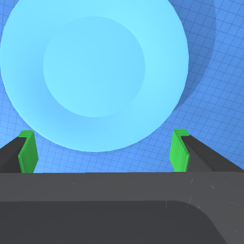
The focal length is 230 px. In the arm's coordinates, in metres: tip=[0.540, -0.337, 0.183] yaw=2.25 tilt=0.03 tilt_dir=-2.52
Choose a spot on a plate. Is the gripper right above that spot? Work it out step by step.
Plate: at (94, 60)
Going straight down, the gripper lands at: (101, 63)
Gap right in the picture ≈ -0.010 m
Gap up in the picture ≈ 0.005 m
Picture right, in the arm's axes = (cos(yaw), sin(yaw)) = (cos(2.25), sin(2.25)) = (-0.628, 0.778)
Picture up, in the arm's axes = (-sin(yaw), cos(yaw)) = (-0.778, -0.628)
Move = gap right × picture right + gap up × picture up = -0.010 × (-0.628, 0.778) + 0.005 × (-0.778, -0.628) = (0.002, -0.011) m
Goal = tip + move = (0.540, -0.337) + (0.002, -0.011) = (0.542, -0.348) m
Length of the move = √(0.002² + (-0.011)²) = 0.011 m
Lined up (within 0.02 m)? 0.011 < 0.02, so yes
